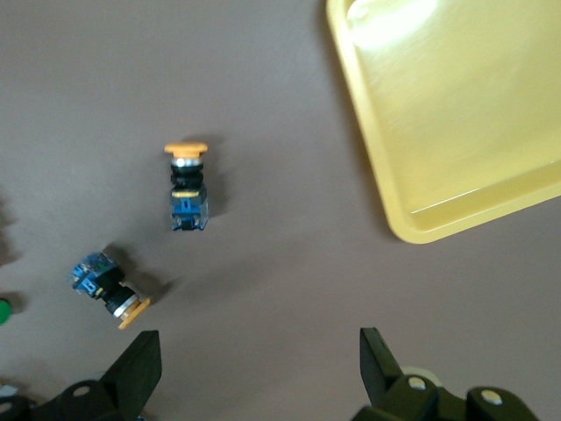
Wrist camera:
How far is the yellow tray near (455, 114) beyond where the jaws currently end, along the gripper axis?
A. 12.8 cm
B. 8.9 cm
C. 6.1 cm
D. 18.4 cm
D. 18.4 cm
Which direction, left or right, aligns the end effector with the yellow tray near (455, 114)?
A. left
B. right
B. right
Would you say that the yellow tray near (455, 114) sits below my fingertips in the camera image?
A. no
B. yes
A. no
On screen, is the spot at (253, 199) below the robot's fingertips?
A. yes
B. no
B. no
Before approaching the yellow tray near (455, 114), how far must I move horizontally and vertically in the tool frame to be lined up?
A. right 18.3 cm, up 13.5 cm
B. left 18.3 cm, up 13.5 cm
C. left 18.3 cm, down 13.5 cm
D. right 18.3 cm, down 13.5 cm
A. right 18.3 cm, up 13.5 cm
